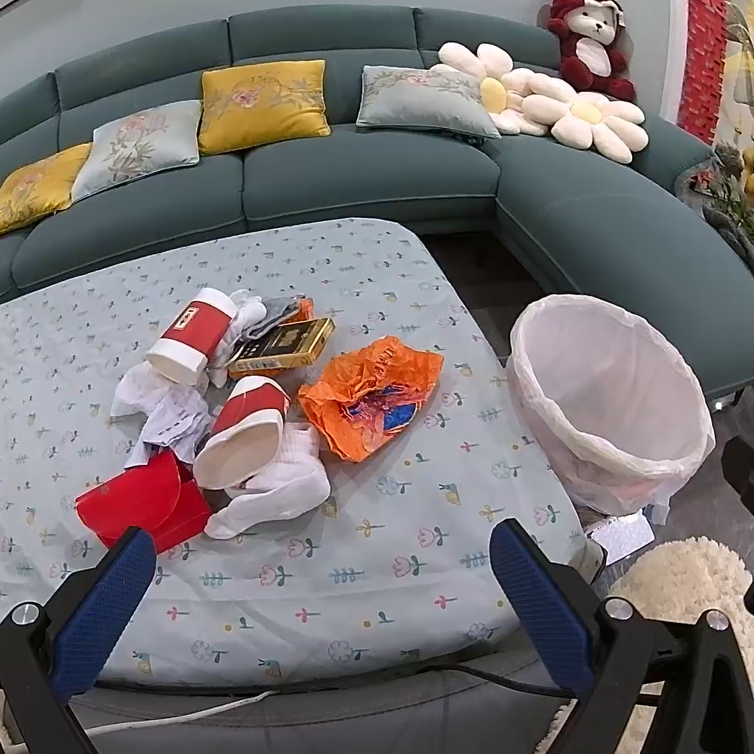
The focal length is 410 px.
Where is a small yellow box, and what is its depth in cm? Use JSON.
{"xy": [282, 349], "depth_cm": 35.4}
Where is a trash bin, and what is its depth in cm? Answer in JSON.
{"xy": [611, 412], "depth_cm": 46.3}
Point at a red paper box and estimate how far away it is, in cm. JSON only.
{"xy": [145, 509], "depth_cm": 27.4}
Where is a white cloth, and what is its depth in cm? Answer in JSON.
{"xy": [278, 499], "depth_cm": 27.4}
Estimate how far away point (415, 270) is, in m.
0.50
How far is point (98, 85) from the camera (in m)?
1.03
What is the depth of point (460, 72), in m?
1.02
